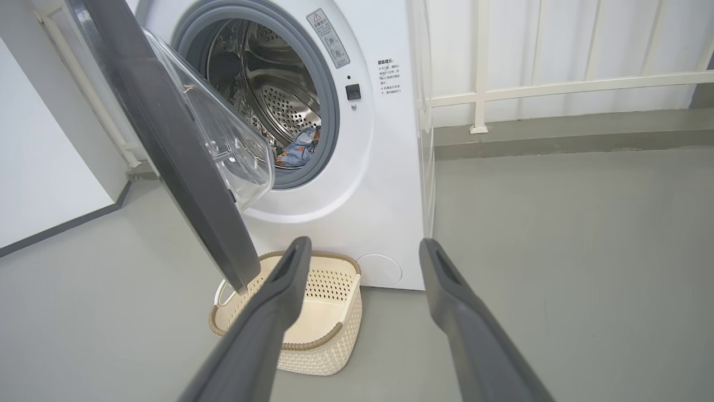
Input: Please tell me the depth of the white railing at column 558, row 86 as seen from the camera.
Output: 1040 mm
Input: I'm wondering how far pixel column 371, row 115 is from the white railing at column 558, row 86.
Output: 1023 mm
Input: What's the z-distance of pixel column 662, row 228 from the camera?
Output: 630 mm
Input: Depth of pixel column 448, row 42 from the viewer?
Output: 1032 mm
